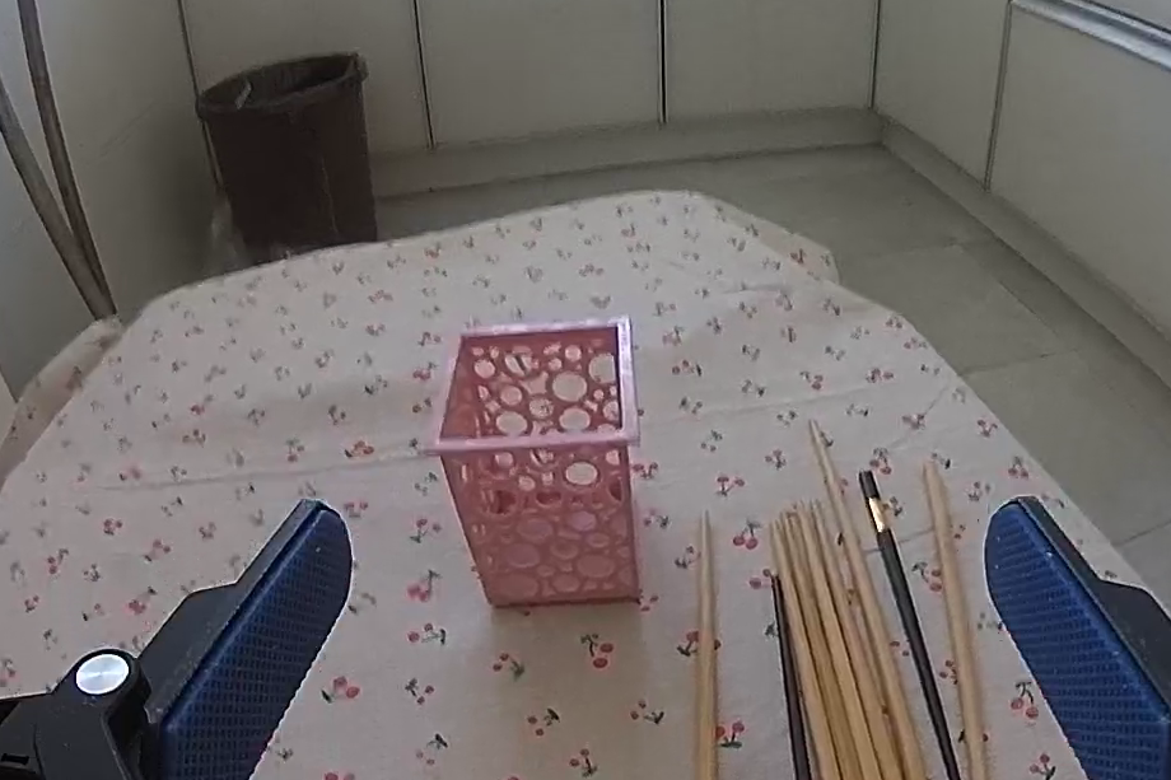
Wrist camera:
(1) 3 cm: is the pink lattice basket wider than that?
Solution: Yep.
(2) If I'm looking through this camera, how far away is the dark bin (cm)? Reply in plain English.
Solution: By my estimate, the dark bin is 93 cm from the camera.
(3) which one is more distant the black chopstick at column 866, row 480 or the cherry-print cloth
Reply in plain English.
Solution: Of the pair the black chopstick at column 866, row 480 and the cherry-print cloth, the one farther out is the black chopstick.
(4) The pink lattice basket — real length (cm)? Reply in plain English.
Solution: At its longest, the pink lattice basket measures roughly 12 cm.
